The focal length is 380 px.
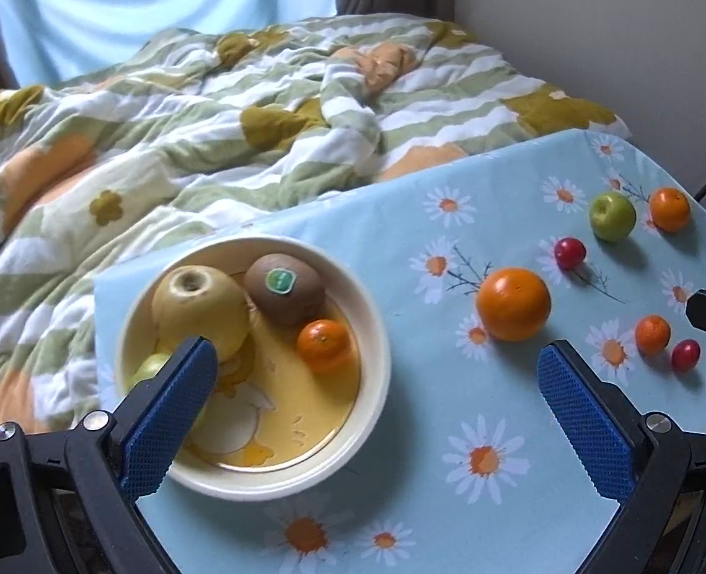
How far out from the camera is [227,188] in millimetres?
617

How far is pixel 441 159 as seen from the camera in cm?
61.8

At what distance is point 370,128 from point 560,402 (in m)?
0.643

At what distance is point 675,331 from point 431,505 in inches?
11.54

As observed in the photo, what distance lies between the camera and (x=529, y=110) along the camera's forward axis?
667 mm

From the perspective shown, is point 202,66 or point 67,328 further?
point 202,66

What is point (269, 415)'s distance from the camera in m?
0.256

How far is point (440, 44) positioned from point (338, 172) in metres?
0.708

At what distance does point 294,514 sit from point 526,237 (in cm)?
31.9

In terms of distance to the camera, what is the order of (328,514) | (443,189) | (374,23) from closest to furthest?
(328,514)
(443,189)
(374,23)

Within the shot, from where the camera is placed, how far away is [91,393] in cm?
41.8

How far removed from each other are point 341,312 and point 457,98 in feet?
2.352

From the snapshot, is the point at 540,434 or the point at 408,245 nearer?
the point at 540,434

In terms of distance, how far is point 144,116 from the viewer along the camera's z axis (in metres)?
0.699

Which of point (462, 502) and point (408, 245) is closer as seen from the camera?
point (462, 502)

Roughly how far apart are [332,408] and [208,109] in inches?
26.56

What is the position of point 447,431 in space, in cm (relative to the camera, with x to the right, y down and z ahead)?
(6.6, 10.6, 25.6)

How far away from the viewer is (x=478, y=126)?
673mm

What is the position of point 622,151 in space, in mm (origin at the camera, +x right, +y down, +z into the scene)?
(385, -181, 421)

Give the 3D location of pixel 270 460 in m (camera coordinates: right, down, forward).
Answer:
(-0.057, 0.119, 0.238)

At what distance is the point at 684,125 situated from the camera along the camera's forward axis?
1.926 ft

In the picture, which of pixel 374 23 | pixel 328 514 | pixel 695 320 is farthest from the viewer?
pixel 374 23

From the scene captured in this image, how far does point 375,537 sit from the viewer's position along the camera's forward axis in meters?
0.216
